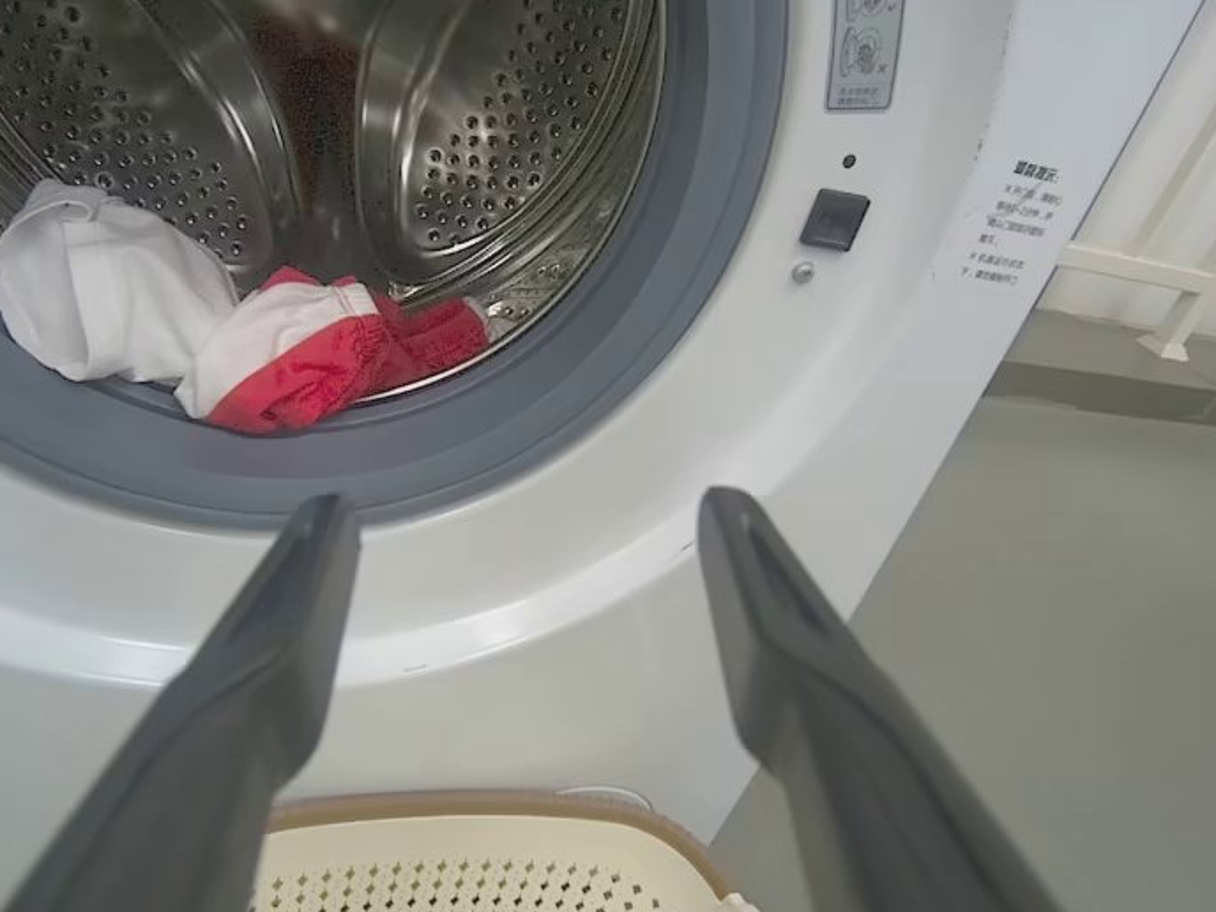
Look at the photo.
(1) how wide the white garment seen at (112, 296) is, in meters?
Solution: 0.090 meters.
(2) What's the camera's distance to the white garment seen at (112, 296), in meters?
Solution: 0.361 meters.
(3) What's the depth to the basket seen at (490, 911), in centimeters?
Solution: 50.1 centimeters.
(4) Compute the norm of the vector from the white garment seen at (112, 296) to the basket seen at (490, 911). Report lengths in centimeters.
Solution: 39.7 centimeters.
